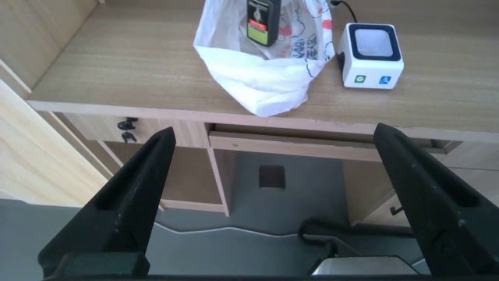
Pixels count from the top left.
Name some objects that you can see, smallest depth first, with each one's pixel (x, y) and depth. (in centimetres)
white plastic bag: [274, 80]; 41.9 cm
black green bottle: [263, 16]; 50.1 cm

